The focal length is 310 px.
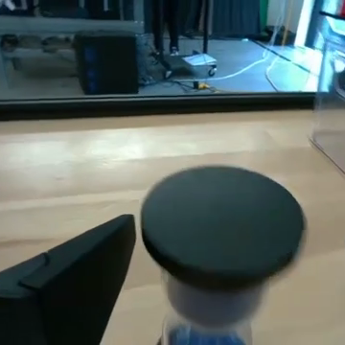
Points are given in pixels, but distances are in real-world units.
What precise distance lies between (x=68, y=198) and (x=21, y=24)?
9.572 feet

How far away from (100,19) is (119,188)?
9.618 feet

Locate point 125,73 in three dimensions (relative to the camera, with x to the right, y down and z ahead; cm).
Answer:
(-39.7, -84.9, 273.2)

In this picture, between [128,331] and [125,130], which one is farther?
[125,130]

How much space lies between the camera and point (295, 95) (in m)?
0.42

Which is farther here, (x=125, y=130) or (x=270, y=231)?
(x=125, y=130)

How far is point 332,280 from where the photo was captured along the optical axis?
18.5cm

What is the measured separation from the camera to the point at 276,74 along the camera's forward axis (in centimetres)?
345.9

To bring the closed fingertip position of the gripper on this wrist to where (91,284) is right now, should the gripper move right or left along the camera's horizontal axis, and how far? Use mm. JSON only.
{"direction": "left", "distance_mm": 44}

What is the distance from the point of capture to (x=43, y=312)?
2.51 inches

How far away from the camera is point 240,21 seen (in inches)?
182.01

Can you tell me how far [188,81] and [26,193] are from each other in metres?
3.09

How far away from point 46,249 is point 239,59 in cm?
409.7

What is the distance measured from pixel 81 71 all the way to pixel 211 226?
2831 mm

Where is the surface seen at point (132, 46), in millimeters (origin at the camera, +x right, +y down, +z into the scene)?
(-319, -1040, 2623)

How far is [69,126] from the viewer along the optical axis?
0.35 metres

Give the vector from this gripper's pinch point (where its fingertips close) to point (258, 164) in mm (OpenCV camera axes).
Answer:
(61, -28, 191)

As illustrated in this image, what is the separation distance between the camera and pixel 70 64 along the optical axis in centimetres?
326.8

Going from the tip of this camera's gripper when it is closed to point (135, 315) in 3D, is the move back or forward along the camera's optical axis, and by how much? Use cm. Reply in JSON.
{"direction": "forward", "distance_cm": 6.2}

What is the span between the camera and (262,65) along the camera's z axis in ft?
12.30

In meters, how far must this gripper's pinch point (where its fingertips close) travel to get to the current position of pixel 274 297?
0.10

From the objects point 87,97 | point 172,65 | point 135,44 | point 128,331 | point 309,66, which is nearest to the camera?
point 128,331

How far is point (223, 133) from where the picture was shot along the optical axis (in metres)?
0.35

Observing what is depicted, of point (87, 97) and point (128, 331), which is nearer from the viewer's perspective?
point (128, 331)

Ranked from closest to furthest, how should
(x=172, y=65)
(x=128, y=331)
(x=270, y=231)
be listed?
1. (x=270, y=231)
2. (x=128, y=331)
3. (x=172, y=65)

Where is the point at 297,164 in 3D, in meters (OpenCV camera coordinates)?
(0.126, -0.008, 0.300)

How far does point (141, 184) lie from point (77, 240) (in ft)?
0.60
